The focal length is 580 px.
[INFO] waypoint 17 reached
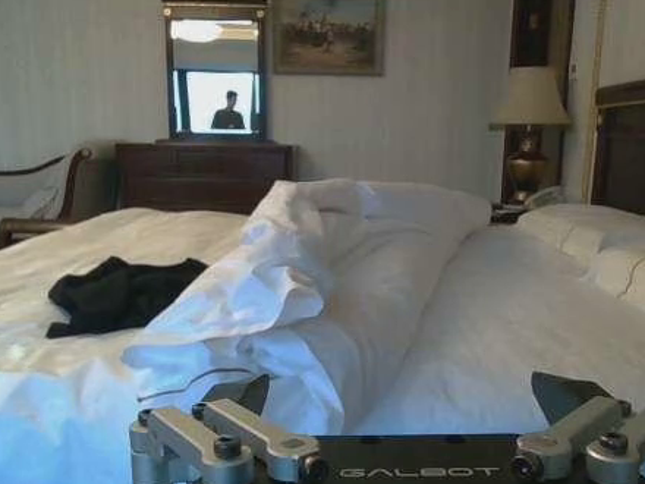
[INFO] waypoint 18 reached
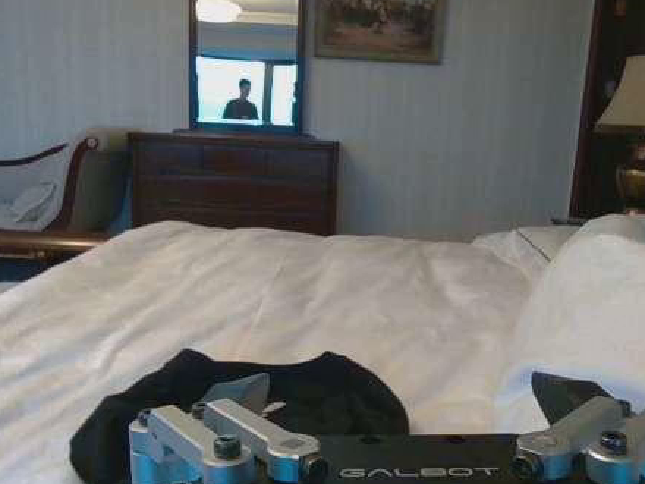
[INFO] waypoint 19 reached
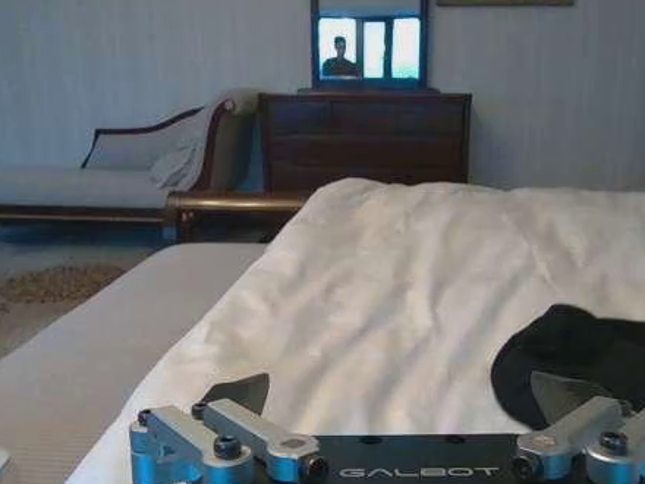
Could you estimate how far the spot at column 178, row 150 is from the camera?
10.6 feet

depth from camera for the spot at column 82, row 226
12.7 feet

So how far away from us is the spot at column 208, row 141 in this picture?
9.9 feet

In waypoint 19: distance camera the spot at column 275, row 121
10.5 feet

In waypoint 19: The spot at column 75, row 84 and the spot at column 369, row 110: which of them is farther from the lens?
The spot at column 75, row 84

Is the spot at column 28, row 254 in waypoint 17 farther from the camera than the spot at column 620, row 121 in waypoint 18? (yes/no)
No

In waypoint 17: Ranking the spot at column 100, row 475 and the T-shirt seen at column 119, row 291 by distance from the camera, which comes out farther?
The T-shirt seen at column 119, row 291

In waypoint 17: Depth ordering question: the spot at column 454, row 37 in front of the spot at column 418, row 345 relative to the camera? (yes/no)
No

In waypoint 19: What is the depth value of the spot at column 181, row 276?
4.8 feet

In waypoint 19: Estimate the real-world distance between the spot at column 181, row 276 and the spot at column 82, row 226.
8.8 feet

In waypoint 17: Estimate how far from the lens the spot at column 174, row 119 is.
13.9 feet

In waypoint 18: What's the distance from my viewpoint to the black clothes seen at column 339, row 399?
2.1 feet

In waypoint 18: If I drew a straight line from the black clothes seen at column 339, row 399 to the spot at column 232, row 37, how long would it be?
10.7 feet

